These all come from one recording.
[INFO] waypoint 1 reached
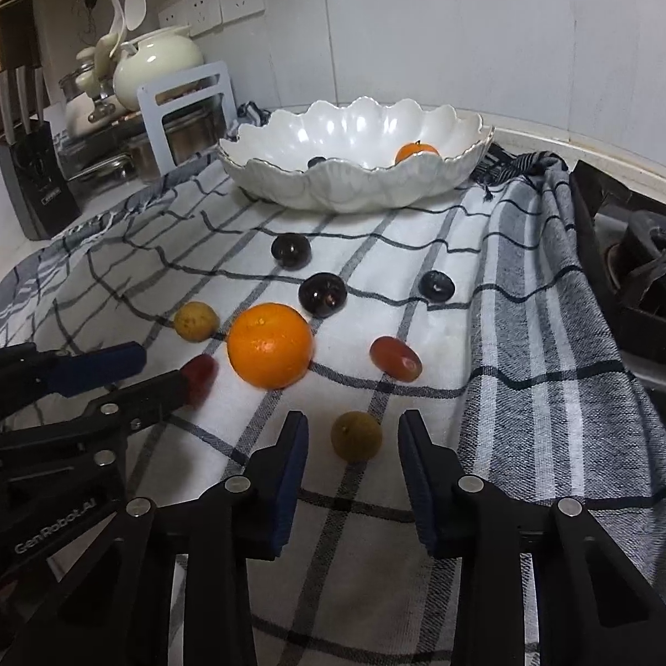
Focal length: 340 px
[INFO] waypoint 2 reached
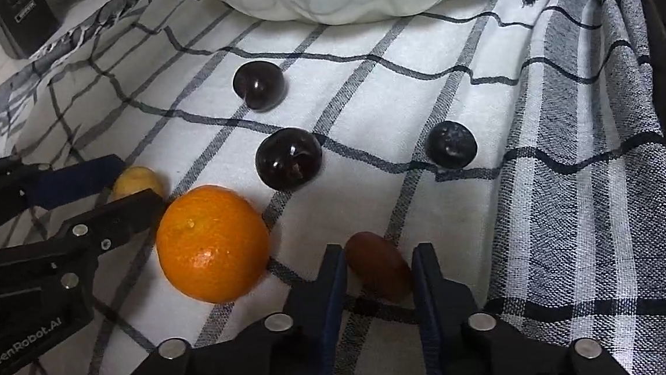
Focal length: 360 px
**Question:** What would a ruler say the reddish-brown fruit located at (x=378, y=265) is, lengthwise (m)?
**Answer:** 0.030 meters

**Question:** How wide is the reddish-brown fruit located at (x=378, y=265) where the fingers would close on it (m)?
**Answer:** 0.018 meters

